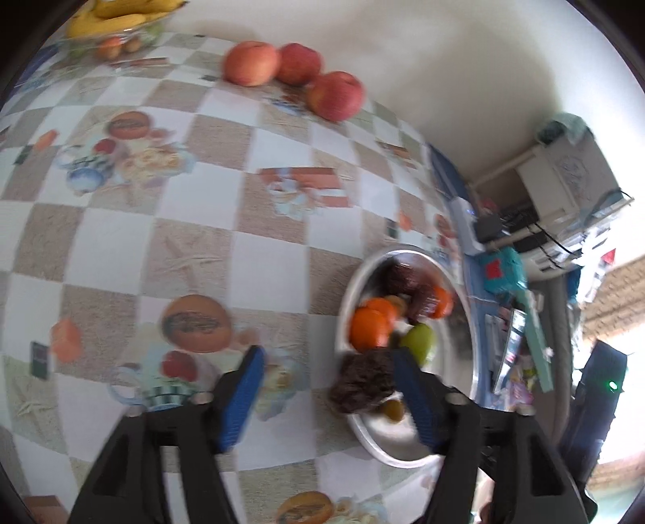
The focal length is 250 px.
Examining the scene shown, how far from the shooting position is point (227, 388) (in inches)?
3.21

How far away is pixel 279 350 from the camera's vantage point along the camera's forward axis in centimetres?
18.0

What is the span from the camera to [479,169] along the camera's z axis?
564 mm

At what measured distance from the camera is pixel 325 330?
207 mm

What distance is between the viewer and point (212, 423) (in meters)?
0.067

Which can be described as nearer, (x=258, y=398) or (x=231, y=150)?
(x=258, y=398)

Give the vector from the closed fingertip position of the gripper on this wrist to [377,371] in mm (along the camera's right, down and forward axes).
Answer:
(33, 21, 17)

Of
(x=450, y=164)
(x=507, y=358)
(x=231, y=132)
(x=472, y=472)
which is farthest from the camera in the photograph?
(x=450, y=164)

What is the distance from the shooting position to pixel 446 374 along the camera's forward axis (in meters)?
0.284

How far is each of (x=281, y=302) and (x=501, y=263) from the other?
0.450m

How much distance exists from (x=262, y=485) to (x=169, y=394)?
0.096 metres

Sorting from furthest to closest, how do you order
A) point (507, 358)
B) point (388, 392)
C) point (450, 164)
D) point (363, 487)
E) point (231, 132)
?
point (450, 164), point (507, 358), point (231, 132), point (363, 487), point (388, 392)

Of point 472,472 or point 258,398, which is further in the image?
point 258,398

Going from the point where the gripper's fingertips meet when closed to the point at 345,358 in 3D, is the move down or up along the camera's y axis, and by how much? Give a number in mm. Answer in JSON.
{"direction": "down", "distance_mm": 19}

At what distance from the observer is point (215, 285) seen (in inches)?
6.52

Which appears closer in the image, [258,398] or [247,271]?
[258,398]

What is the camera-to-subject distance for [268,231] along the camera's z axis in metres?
0.202

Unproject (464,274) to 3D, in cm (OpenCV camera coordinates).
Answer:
(23.4, -1.5, 37.4)

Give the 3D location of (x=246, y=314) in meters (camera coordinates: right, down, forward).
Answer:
(-0.058, 0.023, 0.173)

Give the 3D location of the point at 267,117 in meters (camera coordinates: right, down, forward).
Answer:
(-0.066, -0.187, 0.228)

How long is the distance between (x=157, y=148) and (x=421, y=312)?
293mm

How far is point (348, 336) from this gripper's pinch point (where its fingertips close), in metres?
0.053

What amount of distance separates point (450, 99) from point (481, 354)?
0.527 m

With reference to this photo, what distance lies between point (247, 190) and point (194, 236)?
0.064 m

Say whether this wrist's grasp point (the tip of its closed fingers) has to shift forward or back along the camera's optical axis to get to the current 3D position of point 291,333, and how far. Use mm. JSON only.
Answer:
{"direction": "forward", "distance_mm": 59}

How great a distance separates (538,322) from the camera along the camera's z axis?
1.453 ft

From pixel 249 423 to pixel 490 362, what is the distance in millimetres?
428
